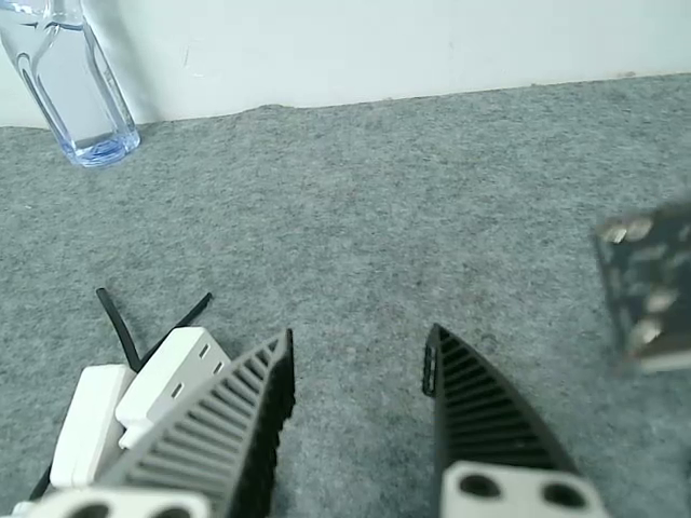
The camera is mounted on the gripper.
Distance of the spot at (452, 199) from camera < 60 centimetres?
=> yes
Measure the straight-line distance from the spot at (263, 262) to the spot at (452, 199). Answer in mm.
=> Just about 133 millimetres.
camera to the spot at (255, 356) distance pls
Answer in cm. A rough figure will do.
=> Approximately 11 centimetres.
